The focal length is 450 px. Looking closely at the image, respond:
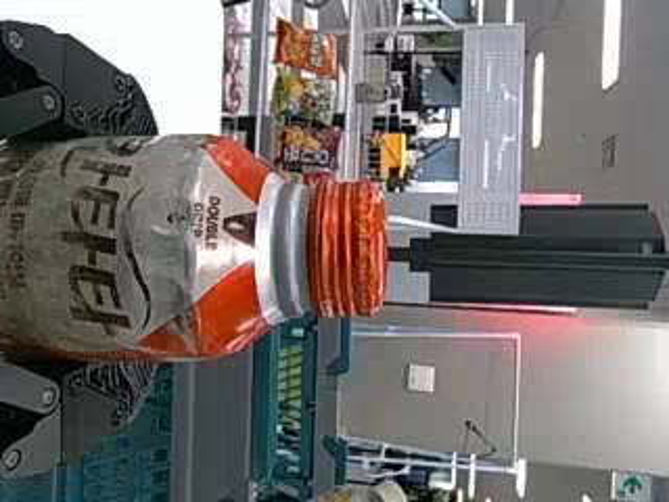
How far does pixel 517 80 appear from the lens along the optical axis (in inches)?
57.64

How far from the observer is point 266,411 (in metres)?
0.250

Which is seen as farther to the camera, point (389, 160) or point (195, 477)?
point (389, 160)

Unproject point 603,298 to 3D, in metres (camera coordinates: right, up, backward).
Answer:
(0.868, -0.152, -1.471)

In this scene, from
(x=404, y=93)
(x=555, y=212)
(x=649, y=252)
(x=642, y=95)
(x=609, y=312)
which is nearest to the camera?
(x=649, y=252)

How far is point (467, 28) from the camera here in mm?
1501

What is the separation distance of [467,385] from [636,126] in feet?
8.165

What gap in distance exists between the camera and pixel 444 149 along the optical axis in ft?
24.726

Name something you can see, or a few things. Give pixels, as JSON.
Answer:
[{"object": "orange-cap bottle", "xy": [180, 210]}]

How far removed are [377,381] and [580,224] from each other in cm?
123.4

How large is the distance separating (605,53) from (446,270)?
11.635 feet

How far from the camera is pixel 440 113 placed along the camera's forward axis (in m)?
7.813

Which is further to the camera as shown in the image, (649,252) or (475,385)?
(475,385)

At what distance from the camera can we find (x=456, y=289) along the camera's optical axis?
155.1cm

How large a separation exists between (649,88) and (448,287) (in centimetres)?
282.1

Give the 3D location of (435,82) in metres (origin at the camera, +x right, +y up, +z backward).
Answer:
(1.707, 2.845, -7.644)

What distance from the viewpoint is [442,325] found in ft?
7.308

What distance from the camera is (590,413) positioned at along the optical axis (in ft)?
6.841
